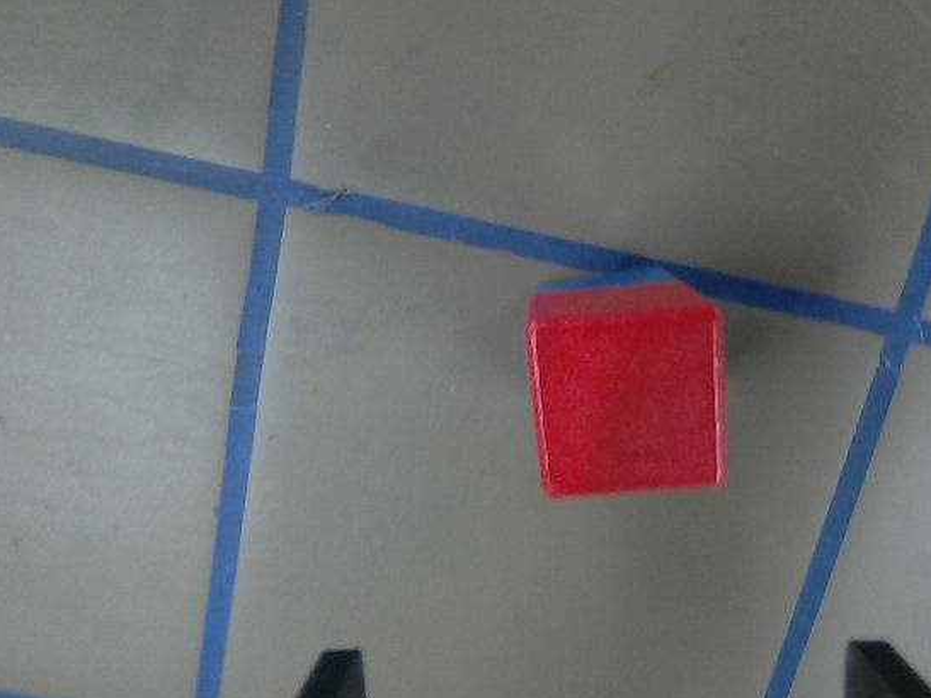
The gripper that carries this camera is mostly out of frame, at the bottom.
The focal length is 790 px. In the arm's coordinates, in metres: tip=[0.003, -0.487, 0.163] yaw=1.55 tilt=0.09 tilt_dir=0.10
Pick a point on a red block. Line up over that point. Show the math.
Red block: pixel (627, 397)
Where the gripper would land: (570, 454)
Gap right in the picture: about 0.011 m
Gap up in the picture: about 0.044 m
Picture right, in the arm's axes = (cos(yaw), sin(yaw)) = (cos(1.55), sin(1.55)) = (0.021, 1.000)
Picture up, in the arm's axes = (-sin(yaw), cos(yaw)) = (-1.000, 0.021)
Move = gap right * picture right + gap up * picture up = 0.011 * (0.021, 1.000) + 0.044 * (-1.000, 0.021) = (-0.044, 0.012) m
Target = tip + move = (0.003, -0.487) + (-0.044, 0.012) = (-0.041, -0.475) m
Distance to move = sqrt((-0.044)^2 + 0.012^2) = 0.046 m
Lined up before moving (within 0.02 m)? 0.046 >= 0.02, so no
